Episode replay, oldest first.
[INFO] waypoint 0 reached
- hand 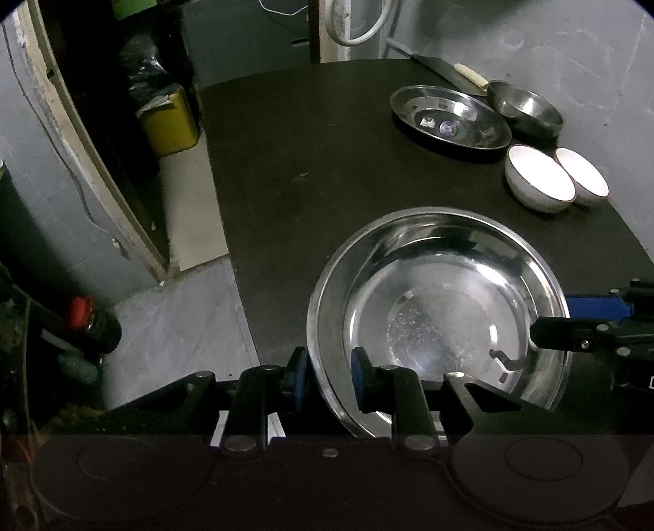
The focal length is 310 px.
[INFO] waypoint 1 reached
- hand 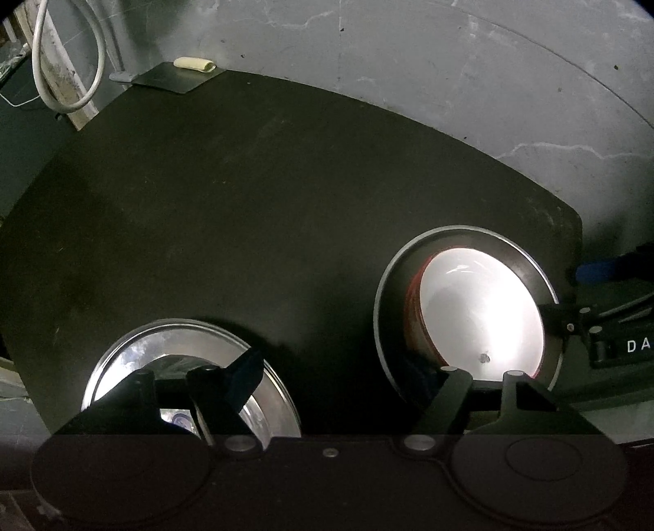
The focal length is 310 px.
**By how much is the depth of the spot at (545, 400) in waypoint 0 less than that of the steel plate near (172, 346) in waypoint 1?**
44 millimeters

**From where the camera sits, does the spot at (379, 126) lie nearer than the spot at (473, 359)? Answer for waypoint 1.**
no

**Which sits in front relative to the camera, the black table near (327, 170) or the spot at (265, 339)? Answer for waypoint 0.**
the spot at (265, 339)

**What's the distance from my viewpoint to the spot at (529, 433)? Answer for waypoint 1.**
52 millimeters

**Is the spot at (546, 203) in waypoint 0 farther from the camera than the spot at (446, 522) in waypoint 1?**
yes

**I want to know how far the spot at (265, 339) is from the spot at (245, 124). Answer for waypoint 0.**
276 millimeters

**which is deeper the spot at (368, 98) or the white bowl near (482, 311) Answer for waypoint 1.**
the spot at (368, 98)

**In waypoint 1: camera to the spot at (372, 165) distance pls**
269 millimeters

